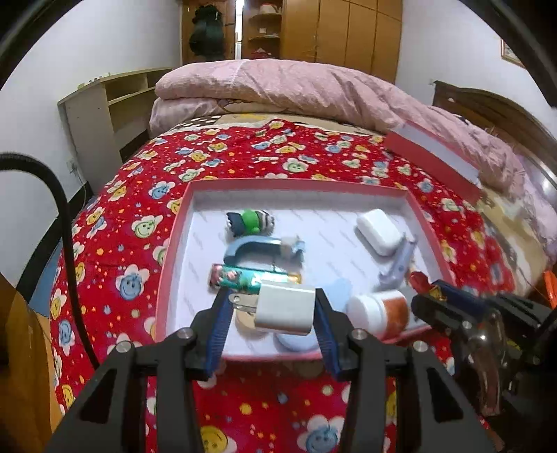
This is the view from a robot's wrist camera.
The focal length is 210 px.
The distance from the camera to the surface at column 189, row 233 comes out to 216 mm.
The distance from the camera to the red flower-print bedspread near column 115, row 223 comes out to 221 mm.
The distance from the camera to the shallow pink-rimmed cardboard tray near column 174, row 243 comes out to 179 mm.
The distance from the camera to the white plastic charger cube near column 283, row 308 comes out to 100 mm.
The distance from the camera to the surface at column 214, row 215 comes out to 234 mm.
The distance from the camera to the surface at column 183, row 216 comes out to 205 mm.
Of the surface at column 120, row 319 and the surface at column 249, row 72, the more distant from the viewpoint is the surface at column 249, row 72.
A string stretched from the shallow pink-rimmed cardboard tray near column 174, row 243 to the red flower-print bedspread near column 115, row 223 would measure 121 mm.
